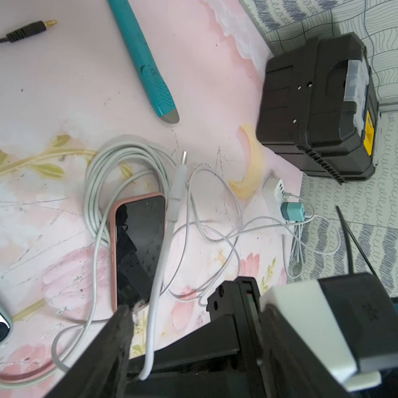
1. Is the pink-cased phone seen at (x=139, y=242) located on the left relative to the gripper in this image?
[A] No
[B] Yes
B
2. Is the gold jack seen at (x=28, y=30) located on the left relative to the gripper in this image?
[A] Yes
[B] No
A
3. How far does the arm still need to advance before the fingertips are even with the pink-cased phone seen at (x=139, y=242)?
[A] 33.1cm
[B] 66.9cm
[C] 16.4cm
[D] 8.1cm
C
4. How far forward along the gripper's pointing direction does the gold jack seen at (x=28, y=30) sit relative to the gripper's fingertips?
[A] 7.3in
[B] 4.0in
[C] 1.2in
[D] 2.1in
A
